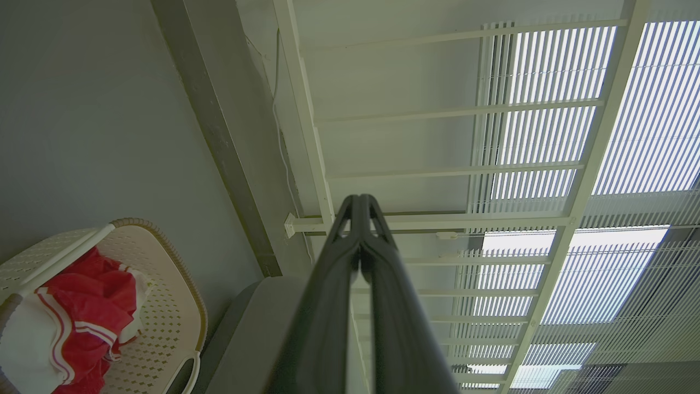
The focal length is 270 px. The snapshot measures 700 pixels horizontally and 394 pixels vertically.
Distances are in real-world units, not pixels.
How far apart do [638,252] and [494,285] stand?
0.619 m

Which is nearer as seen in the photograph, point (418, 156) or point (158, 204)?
point (158, 204)

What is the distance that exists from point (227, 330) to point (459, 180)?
3.070 ft

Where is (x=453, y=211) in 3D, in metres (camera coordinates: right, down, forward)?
(0.442, 0.095, 1.136)

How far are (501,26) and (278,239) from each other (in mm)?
979

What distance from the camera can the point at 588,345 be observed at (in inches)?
54.59

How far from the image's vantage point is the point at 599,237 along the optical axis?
1063 mm

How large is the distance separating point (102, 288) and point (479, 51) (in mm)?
1059

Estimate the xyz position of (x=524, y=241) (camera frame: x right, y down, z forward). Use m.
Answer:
(0.688, 0.206, 1.039)

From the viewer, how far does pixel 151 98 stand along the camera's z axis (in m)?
0.554

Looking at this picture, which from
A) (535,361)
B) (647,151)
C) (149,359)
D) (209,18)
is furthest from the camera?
(535,361)

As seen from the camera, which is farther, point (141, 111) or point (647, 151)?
point (647, 151)

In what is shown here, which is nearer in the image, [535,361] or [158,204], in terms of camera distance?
[158,204]

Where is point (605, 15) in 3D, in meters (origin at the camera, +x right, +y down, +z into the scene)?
(0.741, -0.501, 0.722)

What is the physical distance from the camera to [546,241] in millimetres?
1024

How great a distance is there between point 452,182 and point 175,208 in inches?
37.18

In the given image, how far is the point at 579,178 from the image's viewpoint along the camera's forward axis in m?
0.820

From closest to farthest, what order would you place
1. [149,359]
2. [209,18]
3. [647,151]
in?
[149,359] < [209,18] < [647,151]

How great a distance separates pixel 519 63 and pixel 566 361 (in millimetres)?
1709

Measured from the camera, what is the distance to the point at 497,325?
127.0cm

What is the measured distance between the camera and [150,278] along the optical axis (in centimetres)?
44.8

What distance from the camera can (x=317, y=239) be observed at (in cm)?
131.5

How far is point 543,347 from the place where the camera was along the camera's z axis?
143.3 cm
